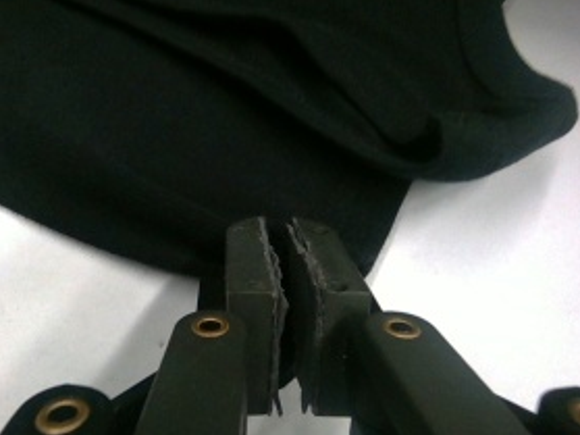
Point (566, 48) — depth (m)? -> approx. 0.192 meters
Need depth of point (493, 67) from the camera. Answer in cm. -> approx. 14.7 centimeters
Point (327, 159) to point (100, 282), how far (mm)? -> approx. 67 millimeters
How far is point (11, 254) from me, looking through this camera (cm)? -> approx. 10.8 centimeters
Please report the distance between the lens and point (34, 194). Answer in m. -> approx. 0.116 meters
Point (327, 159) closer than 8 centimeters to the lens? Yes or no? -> no
